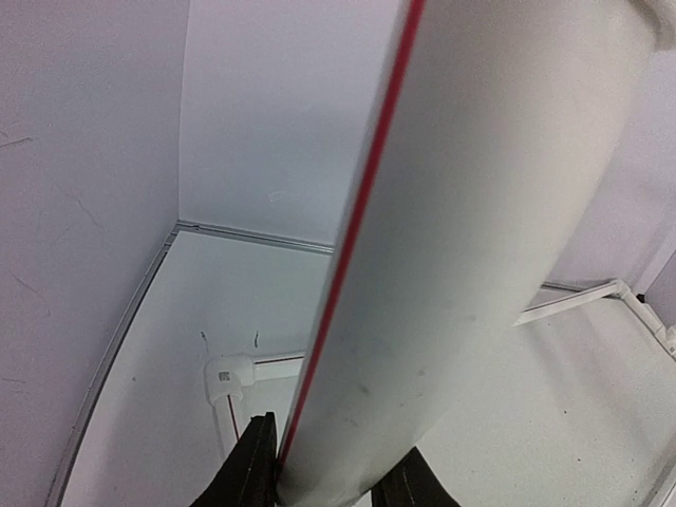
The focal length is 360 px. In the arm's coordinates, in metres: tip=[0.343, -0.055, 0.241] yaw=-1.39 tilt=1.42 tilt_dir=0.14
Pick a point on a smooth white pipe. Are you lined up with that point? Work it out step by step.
Smooth white pipe: at (512, 100)
Where the gripper would land if lowered straight down: below the picture
Gap right in the picture ~ -0.004 m
Gap up in the picture ~ -0.014 m (measured in the arm's xy plane; from this camera angle, the point appears above the landing spot)
Picture right, in the arm's axes = (cos(yaw), sin(yaw)) = (cos(-1.39), sin(-1.39)) = (0.180, -0.984)
Picture up, in the arm's axes = (-sin(yaw), cos(yaw)) = (0.984, 0.180)
Move = gap right * picture right + gap up * picture up = -0.004 * (0.180, -0.984) + (-0.014) * (0.984, 0.180) = (-0.014, 0.001) m
Target = tip + move = (0.343, -0.055) + (-0.014, 0.001) = (0.329, -0.054) m
Length of the move = sqrt((-0.014)**2 + 0.001**2) = 0.014 m
Lined up (within 0.02 m)? 0.014 < 0.02, so yes
